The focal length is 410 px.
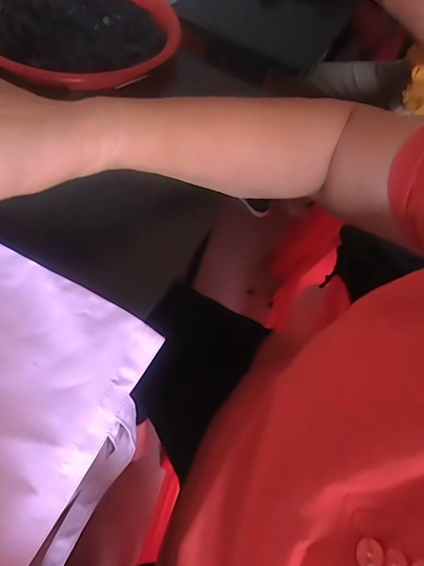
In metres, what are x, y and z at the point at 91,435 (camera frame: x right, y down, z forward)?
(-0.075, 0.092, 0.263)

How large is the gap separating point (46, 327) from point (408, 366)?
22.5 cm

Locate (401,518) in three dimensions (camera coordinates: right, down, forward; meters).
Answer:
(0.083, 0.102, 0.199)

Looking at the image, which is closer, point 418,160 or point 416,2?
point 418,160

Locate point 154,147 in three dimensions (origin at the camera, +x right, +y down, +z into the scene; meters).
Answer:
(-0.041, -0.095, 0.274)

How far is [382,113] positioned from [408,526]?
0.274m

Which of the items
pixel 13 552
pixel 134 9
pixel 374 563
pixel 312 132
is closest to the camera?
pixel 374 563

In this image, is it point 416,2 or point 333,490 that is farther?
point 416,2

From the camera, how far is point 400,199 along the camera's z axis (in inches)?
10.64

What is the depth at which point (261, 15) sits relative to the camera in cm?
62.0

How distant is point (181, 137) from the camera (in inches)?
11.20

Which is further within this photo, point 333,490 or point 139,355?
point 139,355

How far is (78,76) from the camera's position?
37.4 cm

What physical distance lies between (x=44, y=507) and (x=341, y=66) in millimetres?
947

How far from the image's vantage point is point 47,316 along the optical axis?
0.284 metres

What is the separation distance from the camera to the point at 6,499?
0.236 meters

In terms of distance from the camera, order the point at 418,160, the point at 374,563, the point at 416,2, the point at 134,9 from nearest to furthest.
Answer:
the point at 374,563 → the point at 418,160 → the point at 134,9 → the point at 416,2

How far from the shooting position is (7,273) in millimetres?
290

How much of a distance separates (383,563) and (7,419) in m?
0.209

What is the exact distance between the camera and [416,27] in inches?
23.96

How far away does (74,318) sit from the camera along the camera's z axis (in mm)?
285

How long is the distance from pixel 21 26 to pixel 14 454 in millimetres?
403

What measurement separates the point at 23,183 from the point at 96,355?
0.398 ft
